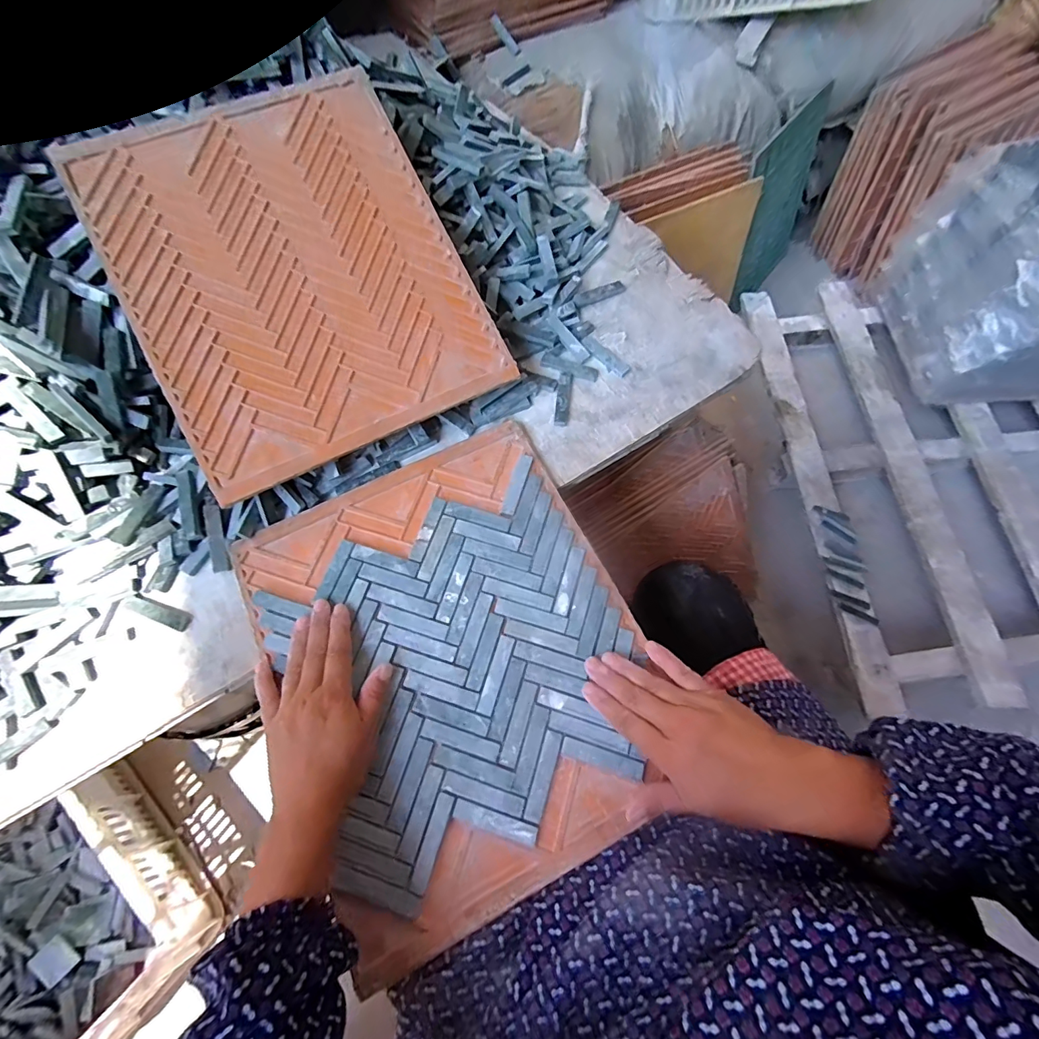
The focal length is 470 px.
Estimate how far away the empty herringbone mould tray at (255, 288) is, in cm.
43.7
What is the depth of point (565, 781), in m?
0.390
